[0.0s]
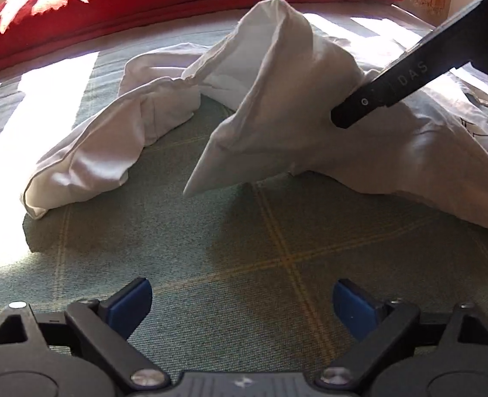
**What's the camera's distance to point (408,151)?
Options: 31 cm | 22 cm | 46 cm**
22 cm

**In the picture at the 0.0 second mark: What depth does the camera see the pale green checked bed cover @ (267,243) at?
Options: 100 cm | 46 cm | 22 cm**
22 cm

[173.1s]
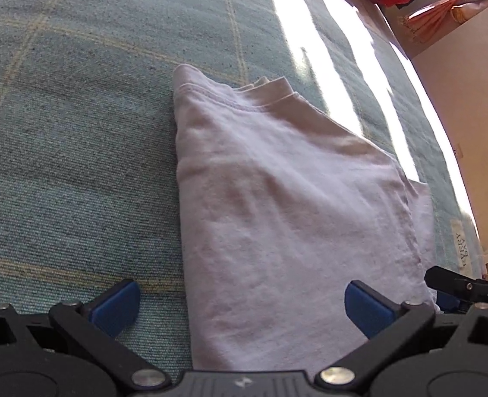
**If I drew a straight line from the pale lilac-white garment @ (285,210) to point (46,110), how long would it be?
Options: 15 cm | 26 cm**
15 cm

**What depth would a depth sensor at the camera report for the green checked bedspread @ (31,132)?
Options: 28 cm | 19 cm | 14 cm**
14 cm

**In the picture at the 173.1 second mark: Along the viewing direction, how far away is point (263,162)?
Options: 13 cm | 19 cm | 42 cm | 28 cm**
19 cm

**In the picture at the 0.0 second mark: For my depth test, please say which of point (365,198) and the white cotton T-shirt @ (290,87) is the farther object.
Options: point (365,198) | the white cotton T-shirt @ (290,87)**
point (365,198)

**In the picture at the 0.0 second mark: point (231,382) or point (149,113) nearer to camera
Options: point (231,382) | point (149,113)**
point (231,382)

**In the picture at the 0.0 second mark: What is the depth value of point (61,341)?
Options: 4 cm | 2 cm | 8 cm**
8 cm

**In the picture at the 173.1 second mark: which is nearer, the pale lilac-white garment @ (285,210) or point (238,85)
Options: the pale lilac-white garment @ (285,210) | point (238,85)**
the pale lilac-white garment @ (285,210)

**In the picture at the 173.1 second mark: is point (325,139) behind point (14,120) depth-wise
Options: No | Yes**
Yes

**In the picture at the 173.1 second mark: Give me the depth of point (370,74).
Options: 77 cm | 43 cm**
43 cm

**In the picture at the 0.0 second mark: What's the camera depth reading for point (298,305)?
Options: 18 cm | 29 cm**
18 cm

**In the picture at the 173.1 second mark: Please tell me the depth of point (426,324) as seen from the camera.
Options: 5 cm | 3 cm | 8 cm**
8 cm

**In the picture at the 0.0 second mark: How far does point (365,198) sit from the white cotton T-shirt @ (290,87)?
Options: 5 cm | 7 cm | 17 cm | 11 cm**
11 cm

